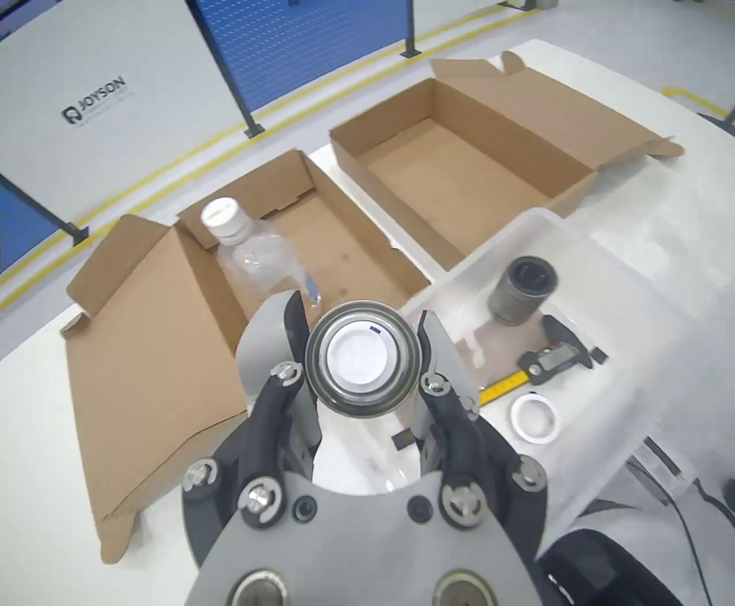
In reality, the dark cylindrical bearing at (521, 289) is 51 mm wide.
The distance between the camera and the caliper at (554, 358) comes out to 288 mm.
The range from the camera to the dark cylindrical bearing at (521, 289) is 267 mm.
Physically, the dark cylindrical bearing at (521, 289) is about 86 mm in length.
